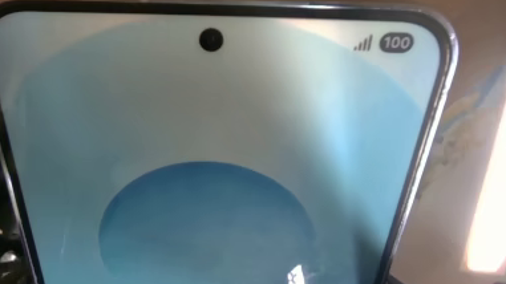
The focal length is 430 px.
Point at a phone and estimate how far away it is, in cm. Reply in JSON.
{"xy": [214, 118], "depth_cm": 7.2}
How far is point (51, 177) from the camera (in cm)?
7.8
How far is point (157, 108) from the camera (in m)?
0.07
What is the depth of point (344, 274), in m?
0.09
